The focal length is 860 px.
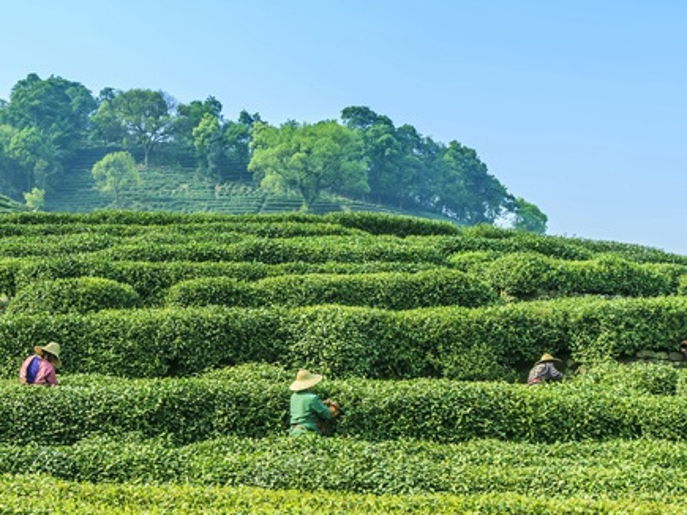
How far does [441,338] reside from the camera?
19940mm

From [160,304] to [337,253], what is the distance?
21.5 feet

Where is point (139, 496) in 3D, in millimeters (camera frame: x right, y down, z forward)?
(-2750, 3235, 11549)

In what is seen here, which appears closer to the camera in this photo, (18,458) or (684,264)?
(18,458)

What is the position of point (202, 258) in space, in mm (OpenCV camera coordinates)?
(-4482, 47, 27728)

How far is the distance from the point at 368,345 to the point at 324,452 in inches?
238

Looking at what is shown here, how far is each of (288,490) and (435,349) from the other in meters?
8.56

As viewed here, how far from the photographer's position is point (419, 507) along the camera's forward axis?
10555mm

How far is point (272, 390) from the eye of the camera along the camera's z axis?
16.3m

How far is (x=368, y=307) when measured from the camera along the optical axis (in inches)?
869

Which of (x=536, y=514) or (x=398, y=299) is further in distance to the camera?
(x=398, y=299)

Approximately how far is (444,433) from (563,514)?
564 cm

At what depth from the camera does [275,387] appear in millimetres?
16410

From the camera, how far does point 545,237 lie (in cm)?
3389

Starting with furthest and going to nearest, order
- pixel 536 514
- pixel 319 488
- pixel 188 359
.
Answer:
pixel 188 359
pixel 319 488
pixel 536 514

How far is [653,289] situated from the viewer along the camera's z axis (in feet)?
87.5

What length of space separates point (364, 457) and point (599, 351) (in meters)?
8.91

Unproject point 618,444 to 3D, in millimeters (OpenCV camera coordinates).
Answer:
(4635, 3158, 14310)

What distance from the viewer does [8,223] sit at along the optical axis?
3465 centimetres

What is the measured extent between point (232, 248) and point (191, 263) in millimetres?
2399

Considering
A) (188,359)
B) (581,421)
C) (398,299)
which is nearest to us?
(581,421)

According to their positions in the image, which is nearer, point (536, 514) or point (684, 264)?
point (536, 514)

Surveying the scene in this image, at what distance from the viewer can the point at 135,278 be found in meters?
24.7
